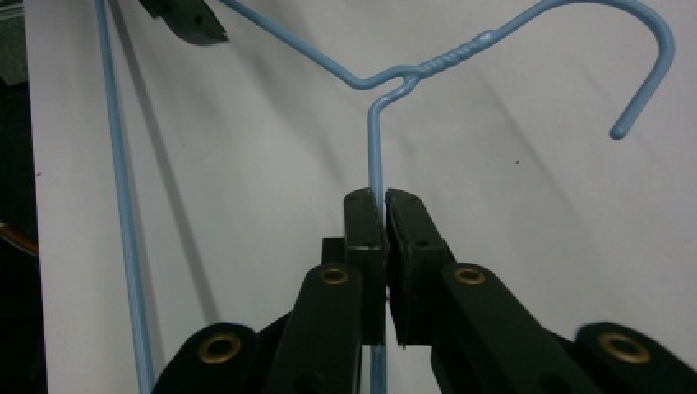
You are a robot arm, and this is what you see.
Compute the depth of pixel (152, 158) in camera coordinates. Give it in inches.
6.3 inches.
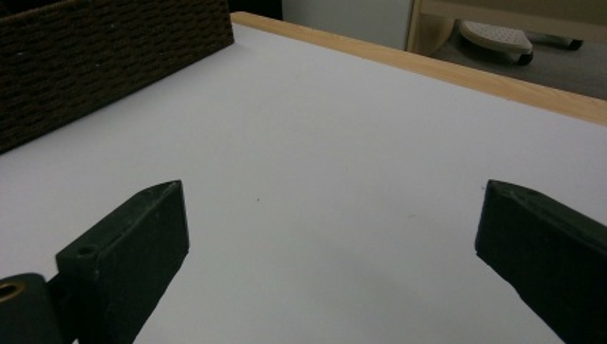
Compute the depth of pixel (520, 158) in camera coordinates. Give it in inches.
11.5 inches.
